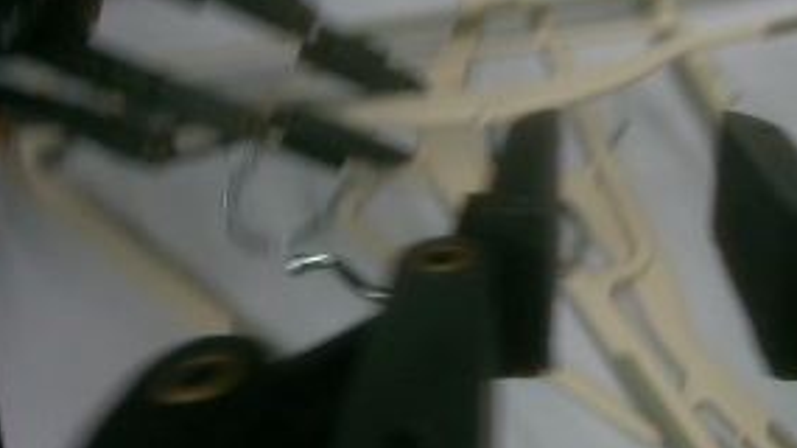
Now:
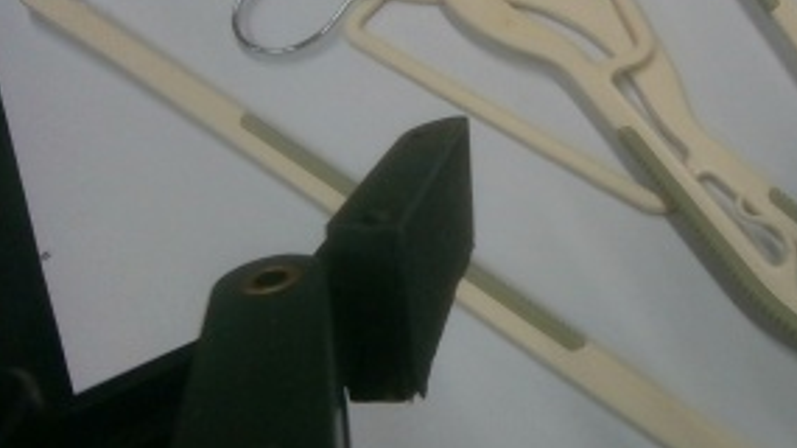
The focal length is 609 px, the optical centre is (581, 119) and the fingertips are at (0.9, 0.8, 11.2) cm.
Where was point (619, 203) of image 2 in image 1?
[616, 435]
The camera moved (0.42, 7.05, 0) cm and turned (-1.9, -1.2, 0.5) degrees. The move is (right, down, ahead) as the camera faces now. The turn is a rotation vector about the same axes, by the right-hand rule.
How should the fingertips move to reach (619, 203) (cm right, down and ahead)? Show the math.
Same point in image 1: (616, 435)
Lens distortion: small
With the camera's turn undone = (616, 435) rotated by (1.9, 1.2, -0.5) degrees = (631, 410)
Shift in y = 410 - 203 = 207 px
Pixels from centre = 410 - 119 = 291 px
Depth = (focal length * move down - pixels from centre * move ahead) / shift = (609 * 7.05 - 291 * 0) / 207 = (4293.45 - 0) / 207 = 4293.45 / 207 = 20.7 cm
Right of the camera = (x - centre x) * depth / focal length = (619 - 581) * 20.7 / 609 = 1.3 cm
Down from the camera = (y - centre y) * depth / focal length = (203 - 119) * 20.7 / 609 = 2.9 cm
Offset = (right, down, depth) - fingertips = (1.3, 2.9, 20.7) - (0.9, 0.8, 11.2) = (0.4, 2.1, 9.5) cm
Between the fingers? no
